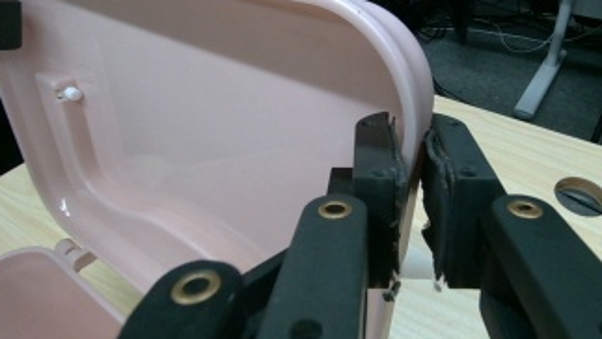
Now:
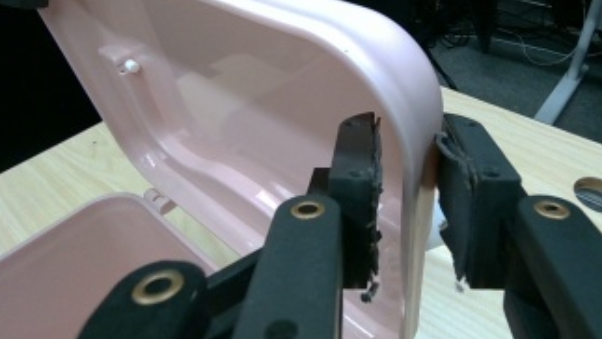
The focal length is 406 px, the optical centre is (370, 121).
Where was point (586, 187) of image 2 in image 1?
[568, 187]
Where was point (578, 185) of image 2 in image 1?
[559, 186]
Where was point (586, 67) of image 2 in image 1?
[564, 53]
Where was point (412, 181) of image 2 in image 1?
moved
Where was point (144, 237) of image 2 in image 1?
[61, 298]
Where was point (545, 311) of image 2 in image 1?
on the gripper
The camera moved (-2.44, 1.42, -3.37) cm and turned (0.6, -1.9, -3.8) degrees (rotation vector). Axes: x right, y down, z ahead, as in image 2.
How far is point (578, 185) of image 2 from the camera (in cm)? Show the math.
Same point in image 1: (559, 186)
Lens distortion: small
With the camera's turn undone = (559, 186) rotated by (-0.6, 1.9, 3.8) degrees = (571, 205)
Shift in y = 205 - 185 = 20 px
Pixels from centre = 205 - 121 = 84 px
Depth = (focal length * move down - pixels from centre * move ahead) / shift = (406 * 1.42 - 84 * (-3.37)) / 20 = (576.52 - (-283.08)) / 20 = 859.6 / 20 = 43.0 cm
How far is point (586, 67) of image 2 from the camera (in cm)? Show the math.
Same point in image 1: (564, 53)
Lens distortion: small
With the camera's turn undone = (564, 53) rotated by (-0.6, 1.9, 3.8) degrees = (585, 70)
Shift in y = 70 - 67 = 3 px, too small to triangulate
Estimated depth ~ 175.7 cm
